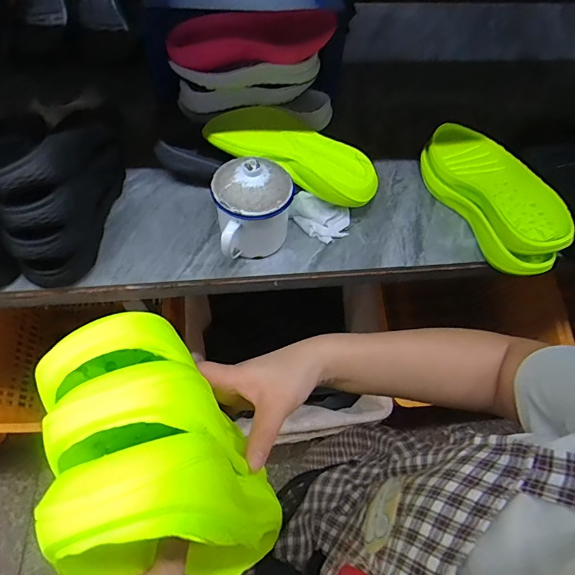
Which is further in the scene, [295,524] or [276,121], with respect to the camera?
[276,121]

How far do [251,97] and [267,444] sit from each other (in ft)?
1.799

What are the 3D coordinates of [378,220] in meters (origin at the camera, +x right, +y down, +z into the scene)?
(0.145, -0.107, 0.666)

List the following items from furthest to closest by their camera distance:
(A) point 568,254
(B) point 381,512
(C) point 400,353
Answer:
(A) point 568,254, (C) point 400,353, (B) point 381,512

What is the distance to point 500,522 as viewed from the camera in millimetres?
232

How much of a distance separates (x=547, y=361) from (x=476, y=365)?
5.7cm

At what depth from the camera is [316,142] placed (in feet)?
2.050

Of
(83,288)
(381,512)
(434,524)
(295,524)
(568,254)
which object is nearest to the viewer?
(434,524)

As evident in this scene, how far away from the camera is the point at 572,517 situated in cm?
21.4

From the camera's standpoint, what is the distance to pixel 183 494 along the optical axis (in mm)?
185

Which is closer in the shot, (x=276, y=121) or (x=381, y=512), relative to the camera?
(x=381, y=512)

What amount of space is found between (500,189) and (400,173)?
16.3 cm

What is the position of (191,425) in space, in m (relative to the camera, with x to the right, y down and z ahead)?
(-0.050, 0.072, 0.218)

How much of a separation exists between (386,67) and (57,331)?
1.132 metres

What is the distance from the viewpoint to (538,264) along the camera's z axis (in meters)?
0.582

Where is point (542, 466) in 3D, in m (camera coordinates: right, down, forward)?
(0.145, 0.102, 0.239)

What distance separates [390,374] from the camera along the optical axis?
399 mm

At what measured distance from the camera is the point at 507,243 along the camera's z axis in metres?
0.577

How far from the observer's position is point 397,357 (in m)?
0.397

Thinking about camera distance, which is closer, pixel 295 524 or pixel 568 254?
pixel 295 524

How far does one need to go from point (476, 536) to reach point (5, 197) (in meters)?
0.530

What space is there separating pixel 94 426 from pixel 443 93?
1085 millimetres

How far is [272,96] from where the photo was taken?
672 millimetres
